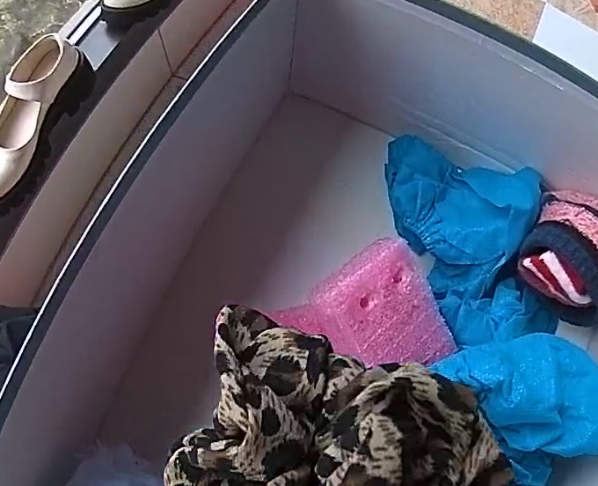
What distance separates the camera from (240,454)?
0.284ft

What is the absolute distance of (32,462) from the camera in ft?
0.509

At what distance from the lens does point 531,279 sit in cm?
21.5

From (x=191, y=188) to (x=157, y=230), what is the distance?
0.025 m

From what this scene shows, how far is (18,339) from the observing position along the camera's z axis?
0.423 meters

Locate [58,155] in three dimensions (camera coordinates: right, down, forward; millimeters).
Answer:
(-337, -136, 707)

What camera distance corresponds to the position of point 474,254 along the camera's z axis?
22.5 centimetres

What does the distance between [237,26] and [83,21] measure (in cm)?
73.7

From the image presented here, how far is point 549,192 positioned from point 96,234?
189 millimetres

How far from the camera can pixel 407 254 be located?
0.687 ft

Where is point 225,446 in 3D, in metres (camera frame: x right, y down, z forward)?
(-0.014, 0.036, 0.091)

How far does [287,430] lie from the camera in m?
0.089

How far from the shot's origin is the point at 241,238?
254 mm

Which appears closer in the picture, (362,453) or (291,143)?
(362,453)

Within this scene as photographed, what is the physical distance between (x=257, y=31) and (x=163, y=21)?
733 millimetres

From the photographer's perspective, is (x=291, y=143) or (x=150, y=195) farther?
(x=291, y=143)

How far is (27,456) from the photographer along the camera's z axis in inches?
5.97

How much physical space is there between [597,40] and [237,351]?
1.164 feet

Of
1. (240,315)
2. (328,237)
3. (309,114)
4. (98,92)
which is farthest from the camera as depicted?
(98,92)

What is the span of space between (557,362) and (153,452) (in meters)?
0.172

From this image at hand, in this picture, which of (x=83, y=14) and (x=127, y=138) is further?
(x=127, y=138)

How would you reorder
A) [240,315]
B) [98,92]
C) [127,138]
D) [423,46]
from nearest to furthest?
[240,315] → [423,46] → [98,92] → [127,138]

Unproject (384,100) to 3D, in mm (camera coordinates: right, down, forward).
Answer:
(40, -71, 258)
